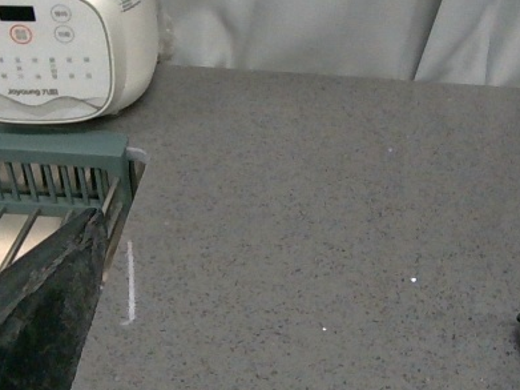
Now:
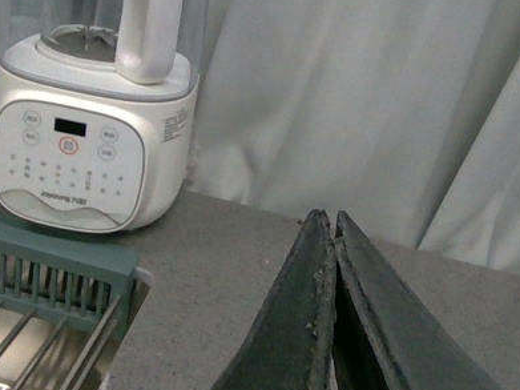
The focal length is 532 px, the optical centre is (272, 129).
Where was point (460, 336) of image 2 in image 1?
[466, 153]
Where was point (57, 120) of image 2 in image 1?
[0, 8]
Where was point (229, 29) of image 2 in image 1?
out of view
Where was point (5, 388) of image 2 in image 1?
hidden
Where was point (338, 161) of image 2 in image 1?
[317, 2]
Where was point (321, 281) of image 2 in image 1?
on the gripper
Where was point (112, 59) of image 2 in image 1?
out of view
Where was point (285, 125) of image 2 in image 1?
out of view
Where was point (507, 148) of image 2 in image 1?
out of view
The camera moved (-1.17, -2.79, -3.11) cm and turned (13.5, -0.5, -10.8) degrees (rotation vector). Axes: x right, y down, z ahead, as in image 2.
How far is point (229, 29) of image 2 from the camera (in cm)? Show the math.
Match in image 1: out of view, so can't triangulate
Estimated depth ≈ 65.3 cm
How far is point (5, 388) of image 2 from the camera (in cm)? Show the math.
Match in image 1: hidden, so can't triangulate
Estimated depth ≈ 46.7 cm
